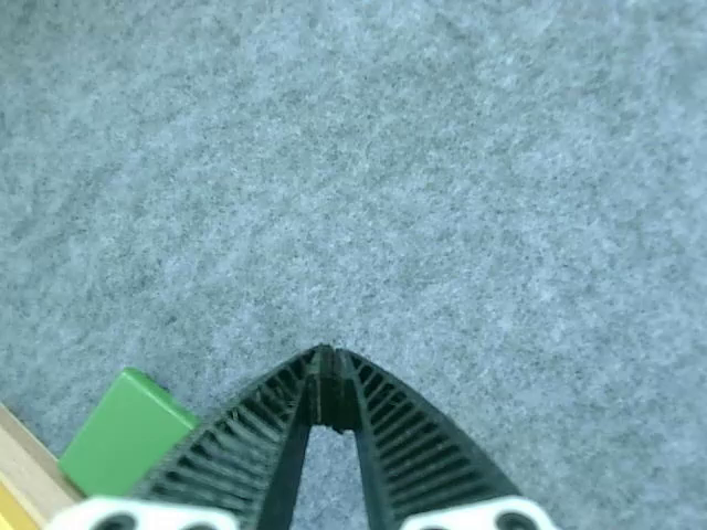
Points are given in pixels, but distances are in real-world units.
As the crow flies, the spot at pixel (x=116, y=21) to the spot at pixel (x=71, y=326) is 12.6 centimetres.
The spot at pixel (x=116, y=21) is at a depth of 20.5 centimetres.
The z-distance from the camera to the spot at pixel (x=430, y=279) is 15.1 centimetres.
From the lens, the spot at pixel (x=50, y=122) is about 19.8 centimetres away.
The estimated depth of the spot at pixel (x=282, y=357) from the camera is 15.3 centimetres.
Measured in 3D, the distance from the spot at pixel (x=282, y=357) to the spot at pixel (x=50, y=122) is 13.8 centimetres.
